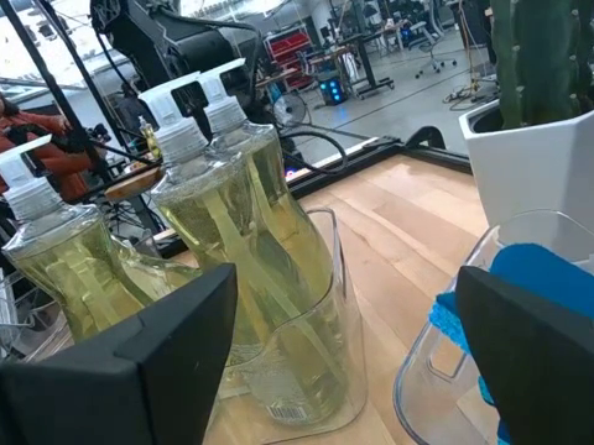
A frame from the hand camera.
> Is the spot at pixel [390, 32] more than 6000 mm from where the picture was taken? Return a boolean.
False
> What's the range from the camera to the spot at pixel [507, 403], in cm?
8.3 cm
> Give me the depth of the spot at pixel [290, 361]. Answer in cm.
25.2 cm
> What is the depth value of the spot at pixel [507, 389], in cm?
8.3 cm
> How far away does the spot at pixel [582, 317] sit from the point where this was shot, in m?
0.074 m
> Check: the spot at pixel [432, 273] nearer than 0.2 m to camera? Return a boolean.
False
